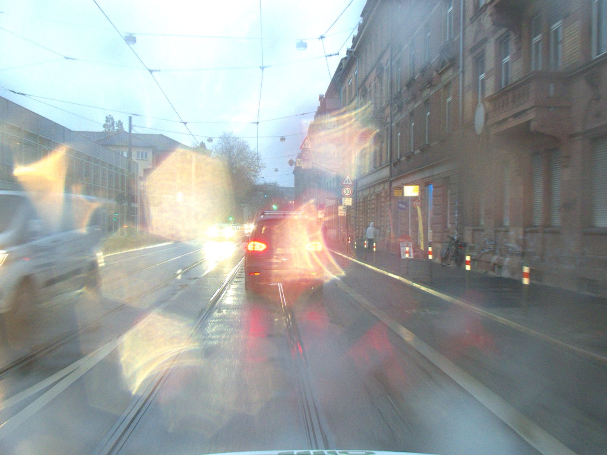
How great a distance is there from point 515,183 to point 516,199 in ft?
1.40

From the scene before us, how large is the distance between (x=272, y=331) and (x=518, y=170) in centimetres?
871

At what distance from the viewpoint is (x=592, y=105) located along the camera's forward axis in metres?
13.7

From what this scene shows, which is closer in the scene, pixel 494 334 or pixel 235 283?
pixel 494 334

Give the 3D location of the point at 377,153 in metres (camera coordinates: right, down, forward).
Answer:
(4.87, -4.64, 40.44)

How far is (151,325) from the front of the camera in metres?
9.16

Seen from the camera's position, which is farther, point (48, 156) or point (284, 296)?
point (48, 156)

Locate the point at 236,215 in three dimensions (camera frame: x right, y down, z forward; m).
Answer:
(-1.45, -0.24, 13.21)

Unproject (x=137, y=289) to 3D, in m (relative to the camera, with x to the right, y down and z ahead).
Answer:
(-3.75, 1.35, 13.78)

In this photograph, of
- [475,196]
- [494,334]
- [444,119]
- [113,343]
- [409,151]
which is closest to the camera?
[113,343]

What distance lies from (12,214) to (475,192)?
16142 millimetres

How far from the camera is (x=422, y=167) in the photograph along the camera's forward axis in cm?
2787

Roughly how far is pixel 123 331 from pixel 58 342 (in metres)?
2.22

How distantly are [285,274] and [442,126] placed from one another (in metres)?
14.3

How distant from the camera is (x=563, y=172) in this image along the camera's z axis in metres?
15.0

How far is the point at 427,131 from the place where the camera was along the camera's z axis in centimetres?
2814

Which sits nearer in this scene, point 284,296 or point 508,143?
point 284,296

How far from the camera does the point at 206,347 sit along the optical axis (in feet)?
25.2

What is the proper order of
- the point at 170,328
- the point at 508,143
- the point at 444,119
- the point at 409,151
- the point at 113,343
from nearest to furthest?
the point at 113,343 < the point at 170,328 < the point at 508,143 < the point at 444,119 < the point at 409,151

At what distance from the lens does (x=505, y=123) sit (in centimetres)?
1651

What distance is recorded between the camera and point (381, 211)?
128 ft

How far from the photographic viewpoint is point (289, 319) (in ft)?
42.9

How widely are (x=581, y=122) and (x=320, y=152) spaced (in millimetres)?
21903
